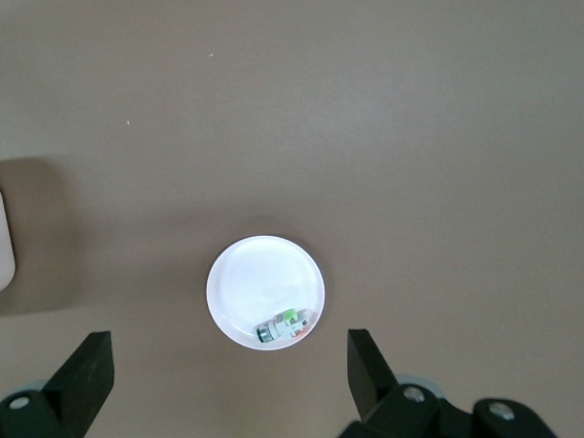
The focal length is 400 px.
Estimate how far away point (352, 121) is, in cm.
60.5
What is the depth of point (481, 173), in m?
0.599
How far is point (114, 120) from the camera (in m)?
0.629
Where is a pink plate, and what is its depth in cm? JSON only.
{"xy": [244, 282], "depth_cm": 63.3}
